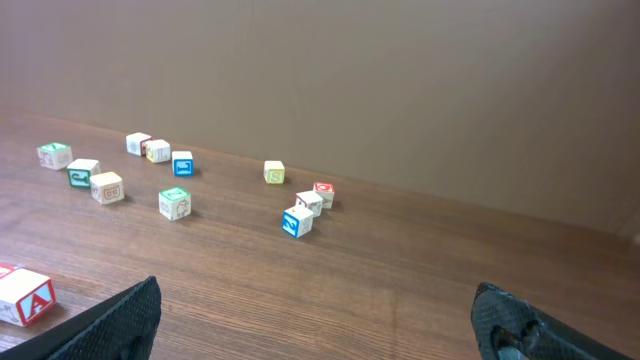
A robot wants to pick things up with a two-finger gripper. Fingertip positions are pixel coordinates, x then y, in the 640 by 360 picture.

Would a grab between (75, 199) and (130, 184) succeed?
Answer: Yes

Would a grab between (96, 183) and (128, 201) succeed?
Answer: Yes

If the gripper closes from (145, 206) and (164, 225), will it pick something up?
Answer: No

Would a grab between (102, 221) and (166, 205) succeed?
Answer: No

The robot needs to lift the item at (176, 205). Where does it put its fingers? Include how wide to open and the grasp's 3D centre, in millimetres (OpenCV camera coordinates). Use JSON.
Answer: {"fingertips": [[146, 217], [201, 201]], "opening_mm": 77, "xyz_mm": [-190, 40, 436]}

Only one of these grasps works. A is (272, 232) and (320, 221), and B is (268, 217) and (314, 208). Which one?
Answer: A

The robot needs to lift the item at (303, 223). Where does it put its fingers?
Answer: [[275, 222], [318, 229]]

